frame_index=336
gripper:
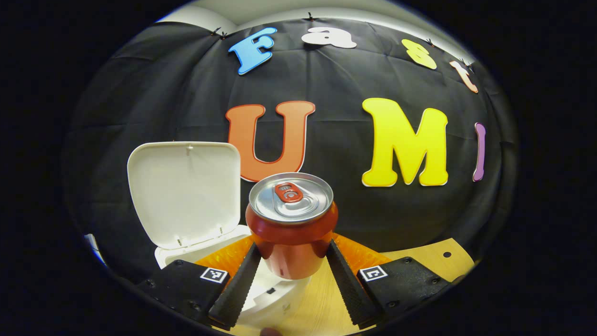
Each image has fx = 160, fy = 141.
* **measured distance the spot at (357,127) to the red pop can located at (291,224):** 40.2cm
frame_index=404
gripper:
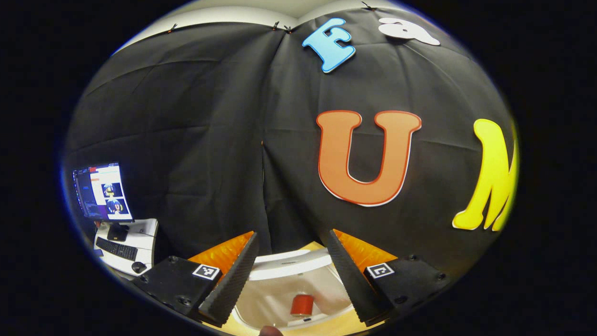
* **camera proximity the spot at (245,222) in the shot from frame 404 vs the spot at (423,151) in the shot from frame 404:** The spot at (423,151) in the shot from frame 404
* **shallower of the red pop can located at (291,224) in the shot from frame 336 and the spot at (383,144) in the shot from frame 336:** The red pop can located at (291,224) in the shot from frame 336
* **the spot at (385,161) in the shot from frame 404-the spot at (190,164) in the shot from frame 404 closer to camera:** The spot at (385,161) in the shot from frame 404
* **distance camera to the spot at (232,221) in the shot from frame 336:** 25.5cm
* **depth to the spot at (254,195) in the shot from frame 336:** 9.7cm
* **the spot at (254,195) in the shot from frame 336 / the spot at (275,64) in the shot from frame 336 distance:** 59.5cm
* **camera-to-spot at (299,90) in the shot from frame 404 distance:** 50.5cm
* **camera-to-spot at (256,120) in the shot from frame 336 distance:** 45.5cm
